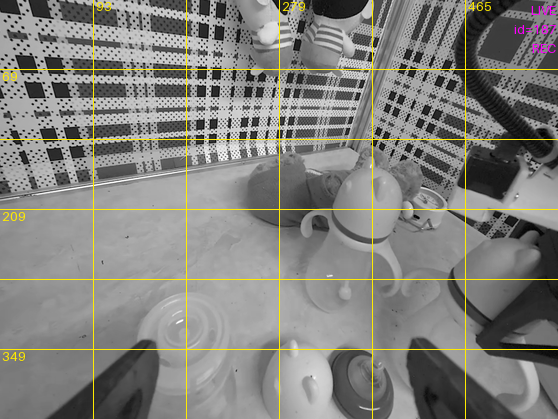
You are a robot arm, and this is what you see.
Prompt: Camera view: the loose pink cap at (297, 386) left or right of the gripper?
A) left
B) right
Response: B

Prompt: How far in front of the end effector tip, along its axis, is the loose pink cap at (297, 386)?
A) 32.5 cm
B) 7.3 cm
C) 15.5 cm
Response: B

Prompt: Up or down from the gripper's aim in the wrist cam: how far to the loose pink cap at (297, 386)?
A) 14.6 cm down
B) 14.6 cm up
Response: A

